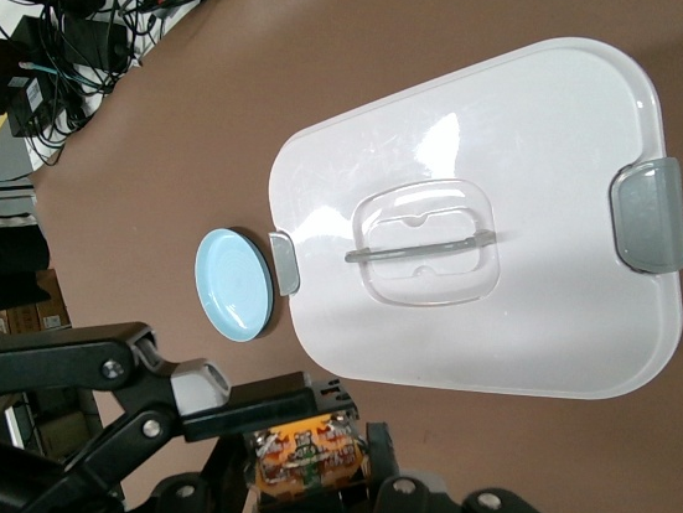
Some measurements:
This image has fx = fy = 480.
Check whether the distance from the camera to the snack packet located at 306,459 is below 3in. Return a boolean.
False
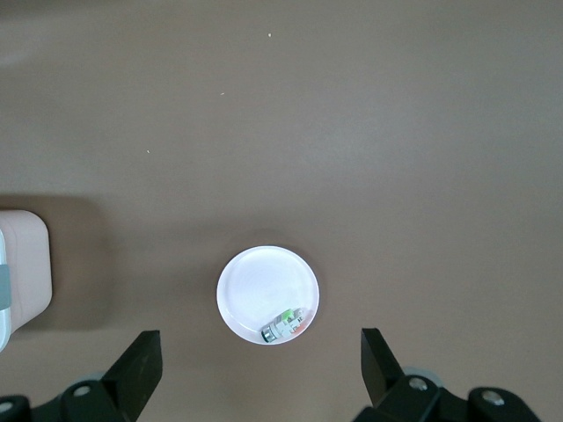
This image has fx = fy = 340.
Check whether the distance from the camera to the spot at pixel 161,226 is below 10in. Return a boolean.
False
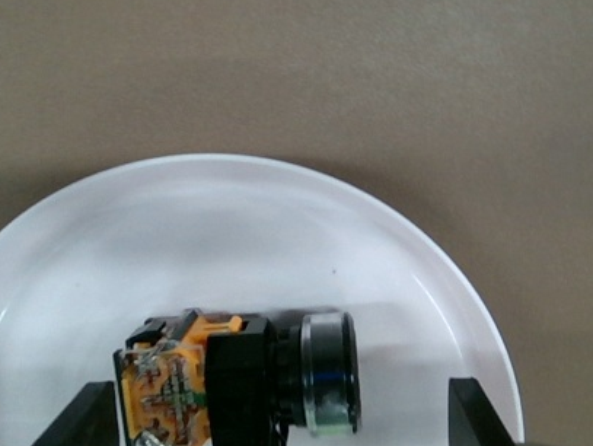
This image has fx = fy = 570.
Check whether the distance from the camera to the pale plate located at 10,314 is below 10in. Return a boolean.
True
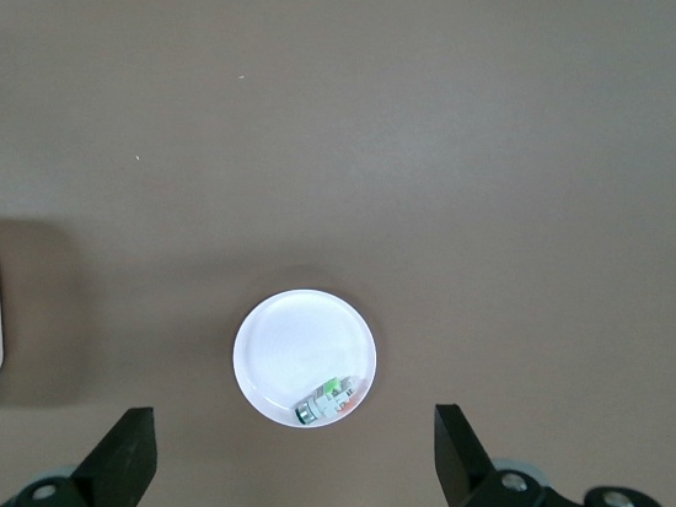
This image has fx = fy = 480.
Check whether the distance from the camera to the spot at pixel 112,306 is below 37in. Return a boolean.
True
